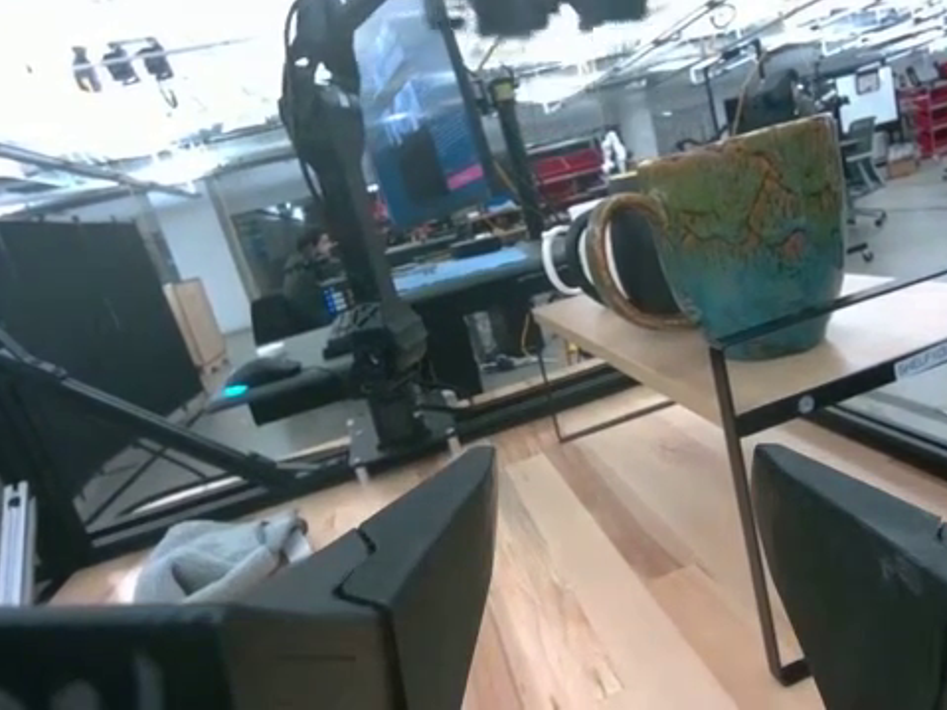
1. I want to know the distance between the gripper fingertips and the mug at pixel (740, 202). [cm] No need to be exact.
22 cm.
